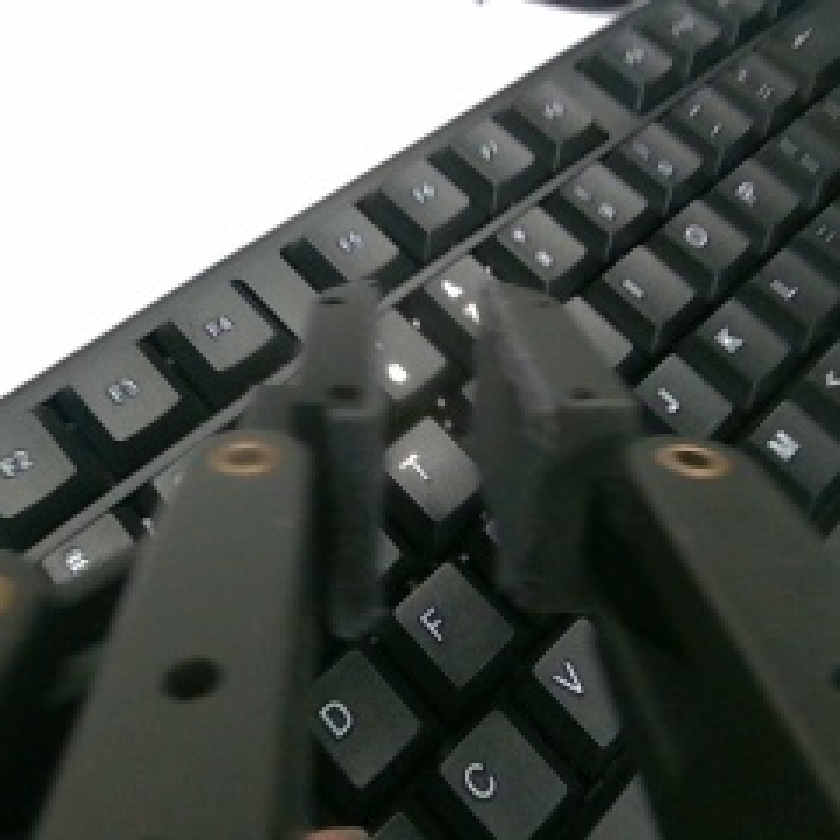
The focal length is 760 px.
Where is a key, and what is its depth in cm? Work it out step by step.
Position in the image: (453, 638)
Edges: (410, 593), (488, 683)
Size in pixels = sqrt((488 - 410)**2 + (683 - 593)**2) = 119 px
Real size ~ 1.6 cm
Depth = focal length * real size / size in pixels = 760 * 1.6 / 119 = 10.2 cm
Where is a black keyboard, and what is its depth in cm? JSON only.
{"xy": [792, 183], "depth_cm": 15.7}
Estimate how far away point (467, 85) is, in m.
0.19
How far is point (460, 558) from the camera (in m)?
0.12
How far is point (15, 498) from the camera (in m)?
0.11
